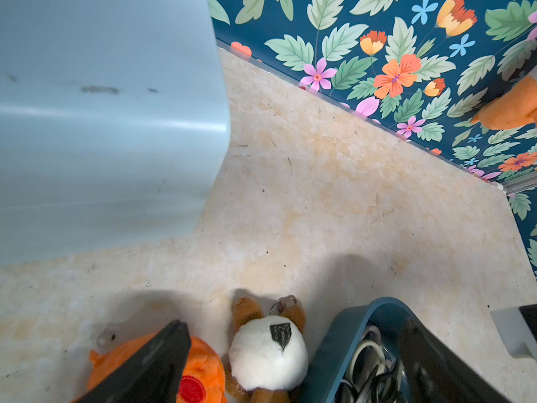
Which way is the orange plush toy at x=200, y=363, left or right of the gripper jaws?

left

